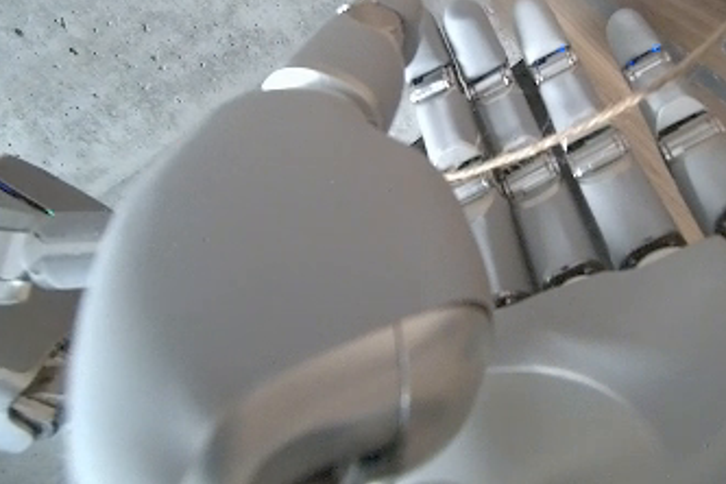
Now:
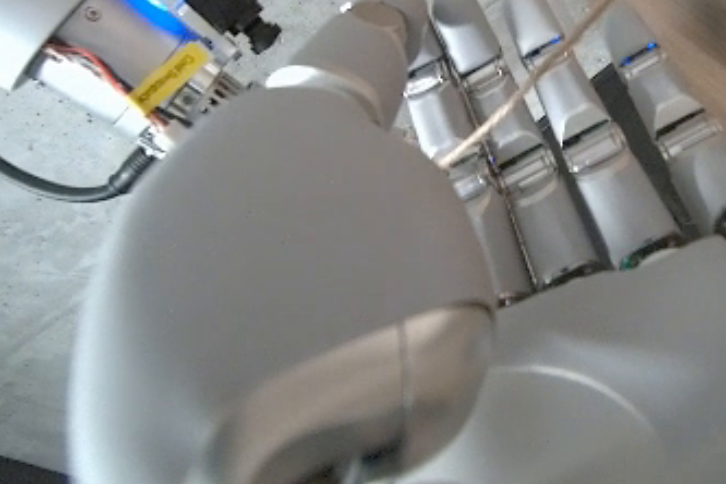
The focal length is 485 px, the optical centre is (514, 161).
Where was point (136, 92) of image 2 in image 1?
moved
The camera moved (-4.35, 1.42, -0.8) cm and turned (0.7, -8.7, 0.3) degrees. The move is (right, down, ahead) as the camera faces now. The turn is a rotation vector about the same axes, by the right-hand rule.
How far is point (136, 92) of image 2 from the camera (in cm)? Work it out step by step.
In image 1: it moved, so can't triangulate
Depth by eye ≈ 20.9 cm
